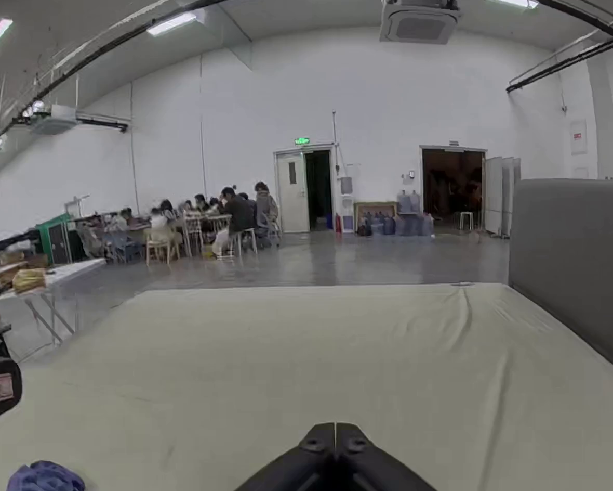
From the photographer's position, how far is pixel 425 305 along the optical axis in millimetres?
1035

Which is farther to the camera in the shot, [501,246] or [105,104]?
[105,104]

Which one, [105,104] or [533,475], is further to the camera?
[105,104]

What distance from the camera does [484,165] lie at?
235.32 inches

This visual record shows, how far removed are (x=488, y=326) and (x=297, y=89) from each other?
23.738 ft

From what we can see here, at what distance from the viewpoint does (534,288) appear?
947 millimetres

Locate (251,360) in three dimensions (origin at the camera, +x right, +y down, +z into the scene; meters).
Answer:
(-0.156, 0.311, 0.762)

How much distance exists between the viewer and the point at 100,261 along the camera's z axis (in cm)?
137.1

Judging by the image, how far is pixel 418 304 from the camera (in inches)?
41.49

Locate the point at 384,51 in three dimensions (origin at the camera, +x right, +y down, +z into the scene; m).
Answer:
(1.739, -4.824, 6.181)

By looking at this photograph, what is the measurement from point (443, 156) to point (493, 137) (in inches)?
54.57

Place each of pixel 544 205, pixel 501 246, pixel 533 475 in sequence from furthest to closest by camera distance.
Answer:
pixel 501 246
pixel 544 205
pixel 533 475

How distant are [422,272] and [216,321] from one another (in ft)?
9.73

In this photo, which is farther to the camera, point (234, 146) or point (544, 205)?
point (234, 146)

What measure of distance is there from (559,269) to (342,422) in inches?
35.85

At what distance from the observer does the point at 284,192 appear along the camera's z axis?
7182 millimetres

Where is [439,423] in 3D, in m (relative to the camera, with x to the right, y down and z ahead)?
(0.250, 0.330, 0.448)

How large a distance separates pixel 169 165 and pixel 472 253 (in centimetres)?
761.7

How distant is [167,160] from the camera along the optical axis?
7554 mm

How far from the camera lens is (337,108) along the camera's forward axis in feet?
21.77

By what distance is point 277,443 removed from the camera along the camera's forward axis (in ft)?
1.48

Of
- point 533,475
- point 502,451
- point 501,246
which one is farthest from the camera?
point 501,246

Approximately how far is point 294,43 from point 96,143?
671.1 cm
